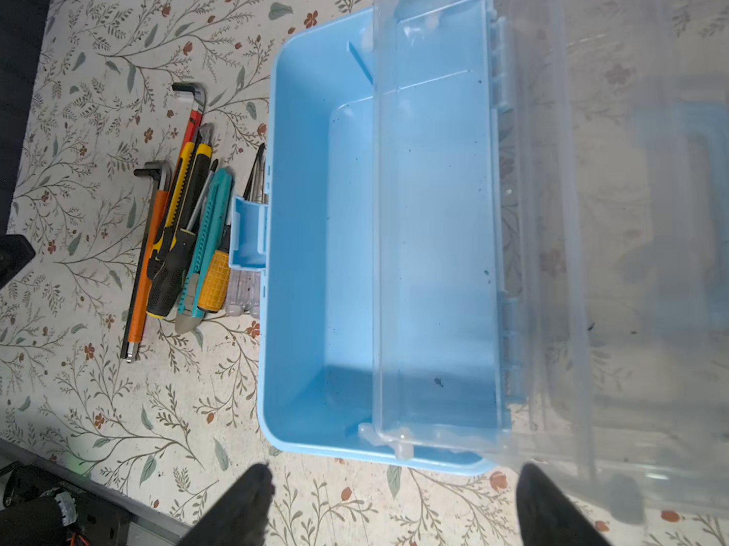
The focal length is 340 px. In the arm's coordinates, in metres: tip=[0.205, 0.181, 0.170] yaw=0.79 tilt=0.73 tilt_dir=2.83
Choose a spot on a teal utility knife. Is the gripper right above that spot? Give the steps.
Teal utility knife: at (189, 316)
Spot straight below the gripper: (476, 402)
Offset right in the picture ≈ -0.270 m
Offset up in the picture ≈ 0.065 m
Picture right, in the arm's axes = (cos(yaw), sin(yaw)) = (cos(0.79), sin(0.79)) = (0.704, 0.710)
Picture up, in the arm's axes = (-sin(yaw), cos(yaw)) = (-0.710, 0.704)
Move = offset right × picture right + offset up × picture up = -0.270 × (0.704, 0.710) + 0.065 × (-0.710, 0.704) = (-0.236, -0.146) m
Goal = tip + move = (0.205, 0.181) + (-0.236, -0.146) = (-0.031, 0.035) m
Length of the move = √((-0.236)² + (-0.146)²) = 0.278 m
Lined up (within 0.02 m)? 0.278 ≥ 0.02, so no
